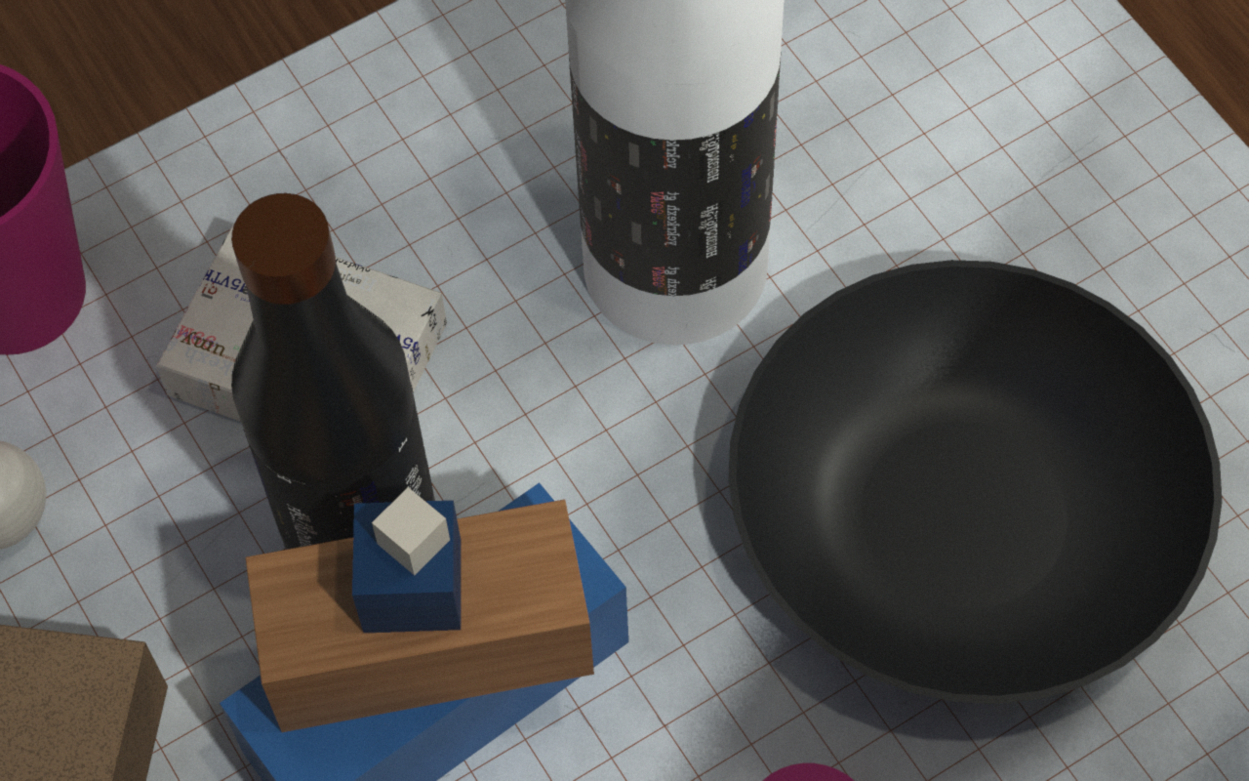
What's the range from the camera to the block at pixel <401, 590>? approx. 810mm
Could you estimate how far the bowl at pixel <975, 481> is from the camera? approx. 969mm
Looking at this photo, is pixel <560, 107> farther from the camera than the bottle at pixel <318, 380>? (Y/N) Y
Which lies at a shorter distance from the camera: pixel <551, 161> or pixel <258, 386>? pixel <258, 386>
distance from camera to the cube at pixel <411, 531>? approx. 801mm
